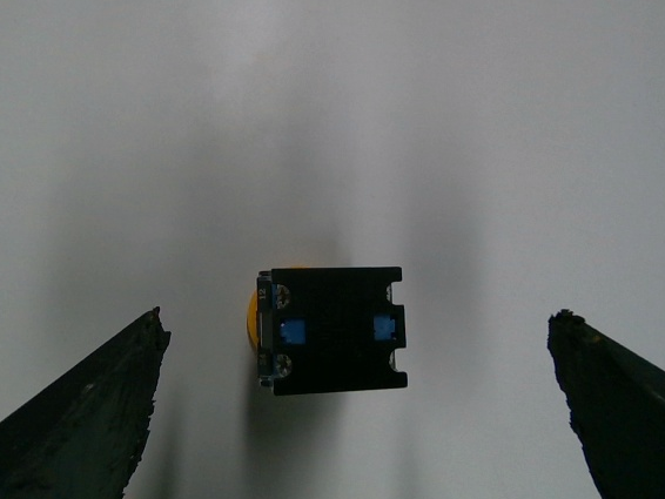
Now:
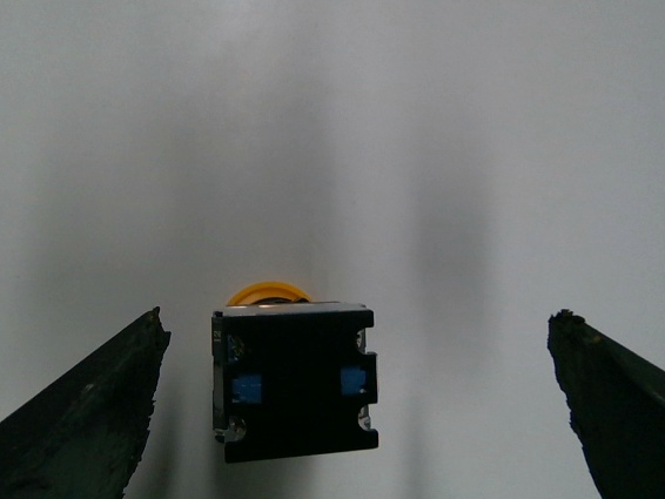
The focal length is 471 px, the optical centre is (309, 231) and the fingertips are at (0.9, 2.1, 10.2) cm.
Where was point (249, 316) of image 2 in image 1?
[294, 268]
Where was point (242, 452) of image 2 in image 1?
[289, 386]
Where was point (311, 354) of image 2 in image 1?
[348, 303]
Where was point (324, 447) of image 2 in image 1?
[360, 385]
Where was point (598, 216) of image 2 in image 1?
[593, 218]
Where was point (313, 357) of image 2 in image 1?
[349, 306]
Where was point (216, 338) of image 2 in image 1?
[261, 296]
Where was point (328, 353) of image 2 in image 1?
[362, 303]
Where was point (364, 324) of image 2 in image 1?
[393, 278]
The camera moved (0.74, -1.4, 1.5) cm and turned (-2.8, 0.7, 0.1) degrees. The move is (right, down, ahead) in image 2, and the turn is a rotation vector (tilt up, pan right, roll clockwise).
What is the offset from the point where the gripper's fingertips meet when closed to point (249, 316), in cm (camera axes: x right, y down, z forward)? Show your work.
In image 1: (294, 268)
Lens distortion: small
Corrected for the turn = (294, 268) rotated by (2.8, -0.7, -0.1) degrees = (288, 245)
Parallax in y = 245 - 316 = -71 px
Pixels from centre = 245 - 231 = 14 px
Depth = (focal length · move down - pixels from centre · move ahead) / parallax = (471 · (-1.4) - 14 · 1.5) / (-71) = (-659.4 - 21) / (-71) = -680.4 / (-71) = 9.6 cm
Right of the camera = (x - centre x) · depth / focal length = (249 - 309) · 9.6 / 471 = -1.2 cm
Down from the camera = (y - centre y) · depth / focal length = (316 - 231) · 9.6 / 471 = 1.7 cm
From the fingertips = (right, down, depth) - fingertips = (-1.2, 1.7, 9.6) - (0.9, 2.1, 10.2) = (-2.1, -0.4, -0.6) cm
Between the fingers? maybe
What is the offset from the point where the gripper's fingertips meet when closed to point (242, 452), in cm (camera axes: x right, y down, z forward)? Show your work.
In image 1: (289, 386)
Lens distortion: small
Corrected for the turn = (289, 386) rotated by (2.8, -0.7, -0.1) degrees = (284, 361)
Parallax in y = 361 - 452 = -91 px
Pixels from centre = 361 - 231 = 130 px
Depth = (focal length · move down - pixels from centre · move ahead) / parallax = (471 · (-1.4) - 130 · 1.5) / (-91) = (-659.4 - 195) / (-91) = -854.4 / (-91) = 9.4 cm
Right of the camera = (x - centre x) · depth / focal length = (242 - 309) · 9.4 / 471 = -1.3 cm
Down from the camera = (y - centre y) · depth / focal length = (452 - 231) · 9.4 / 471 = 4.4 cm
From the fingertips = (right, down, depth) - fingertips = (-1.3, 4.4, 9.4) - (0.9, 2.1, 10.2) = (-2.2, 2.3, -0.8) cm
Between the fingers? maybe
